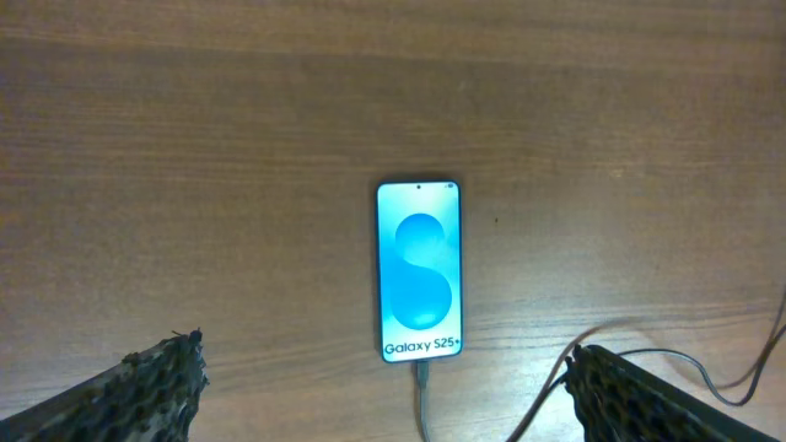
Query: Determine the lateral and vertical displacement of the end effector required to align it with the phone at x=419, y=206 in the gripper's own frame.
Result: 0.02 metres right; 0.07 metres down
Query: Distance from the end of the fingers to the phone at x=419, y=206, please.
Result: 0.25 metres
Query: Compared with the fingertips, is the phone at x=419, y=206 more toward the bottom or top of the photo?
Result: top
